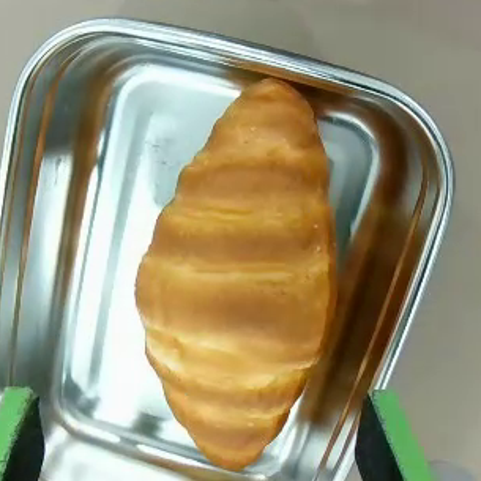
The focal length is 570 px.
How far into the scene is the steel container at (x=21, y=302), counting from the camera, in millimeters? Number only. 192
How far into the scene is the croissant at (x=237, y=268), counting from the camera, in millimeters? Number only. 175
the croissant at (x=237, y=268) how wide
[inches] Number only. 2.6
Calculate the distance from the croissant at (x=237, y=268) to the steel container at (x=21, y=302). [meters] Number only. 0.078
